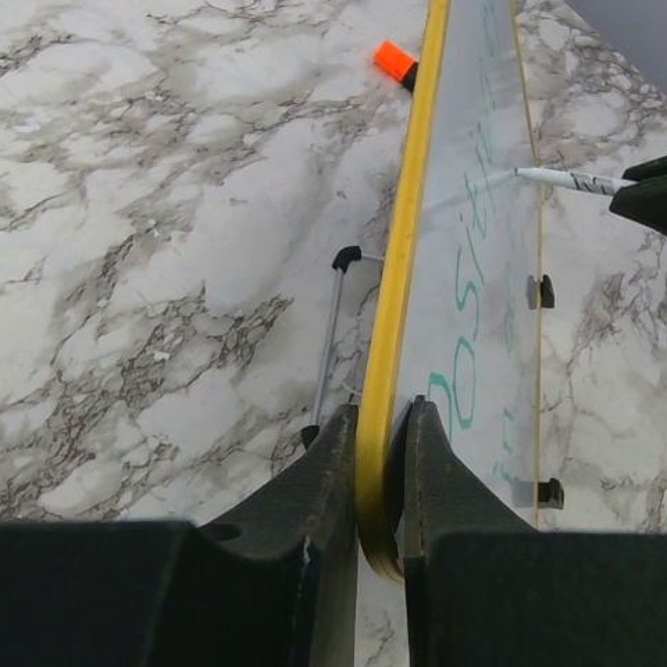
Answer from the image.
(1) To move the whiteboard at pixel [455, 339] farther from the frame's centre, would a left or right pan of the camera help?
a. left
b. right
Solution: a
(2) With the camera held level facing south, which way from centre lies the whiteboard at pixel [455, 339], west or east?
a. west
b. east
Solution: a
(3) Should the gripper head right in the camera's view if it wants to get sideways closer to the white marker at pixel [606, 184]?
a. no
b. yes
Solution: b
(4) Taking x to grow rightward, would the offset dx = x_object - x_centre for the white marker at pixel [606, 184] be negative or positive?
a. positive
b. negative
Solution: a
